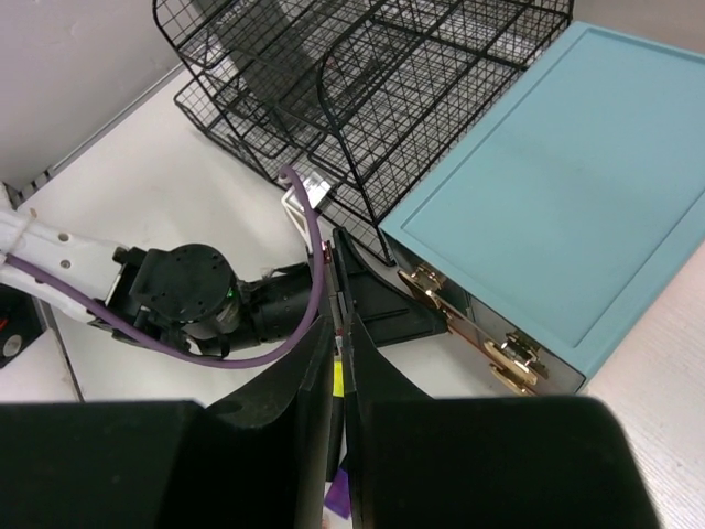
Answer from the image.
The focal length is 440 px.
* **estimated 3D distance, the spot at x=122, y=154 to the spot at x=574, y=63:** 66.4 cm.
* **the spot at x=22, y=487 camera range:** 3.0 cm.
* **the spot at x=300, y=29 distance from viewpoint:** 53.2 cm.
